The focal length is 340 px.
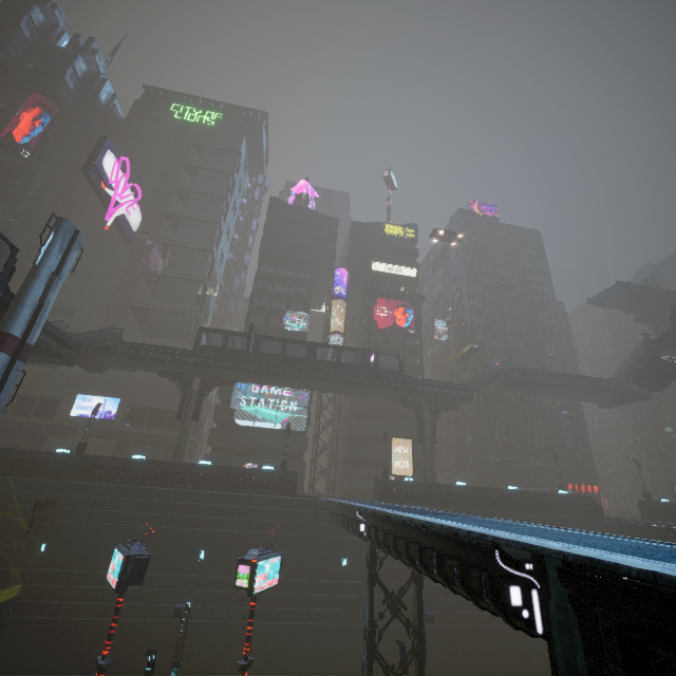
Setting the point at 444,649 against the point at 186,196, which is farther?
the point at 186,196

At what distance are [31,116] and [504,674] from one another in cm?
9966

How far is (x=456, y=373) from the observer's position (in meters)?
54.1

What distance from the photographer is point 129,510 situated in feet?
90.5

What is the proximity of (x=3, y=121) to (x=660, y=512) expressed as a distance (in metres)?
111

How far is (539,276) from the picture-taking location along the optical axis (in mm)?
62969

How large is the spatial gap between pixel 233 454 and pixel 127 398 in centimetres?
1662

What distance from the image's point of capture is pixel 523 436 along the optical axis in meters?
46.9

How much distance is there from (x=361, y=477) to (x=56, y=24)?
347ft

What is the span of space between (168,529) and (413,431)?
30.0 m

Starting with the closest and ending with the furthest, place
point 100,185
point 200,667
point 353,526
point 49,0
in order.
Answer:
point 353,526 → point 200,667 → point 100,185 → point 49,0

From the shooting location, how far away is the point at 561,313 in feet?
194

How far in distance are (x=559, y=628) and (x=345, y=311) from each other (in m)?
45.7

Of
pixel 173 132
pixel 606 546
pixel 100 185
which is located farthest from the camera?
pixel 173 132

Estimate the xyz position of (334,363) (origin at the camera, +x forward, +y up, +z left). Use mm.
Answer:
(36312, -2780, 397)

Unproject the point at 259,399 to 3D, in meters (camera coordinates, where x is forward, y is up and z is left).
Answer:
(43.03, -7.87, 10.02)

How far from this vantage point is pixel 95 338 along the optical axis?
95.9 ft

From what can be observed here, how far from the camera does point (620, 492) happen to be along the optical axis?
243 feet

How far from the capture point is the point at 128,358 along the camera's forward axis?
3344 cm

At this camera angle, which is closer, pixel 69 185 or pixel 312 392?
pixel 312 392

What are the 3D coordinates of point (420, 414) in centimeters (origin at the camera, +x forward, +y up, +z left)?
(3894, -882, -955)

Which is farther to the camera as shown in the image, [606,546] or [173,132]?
[173,132]

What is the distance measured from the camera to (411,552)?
12.1 m
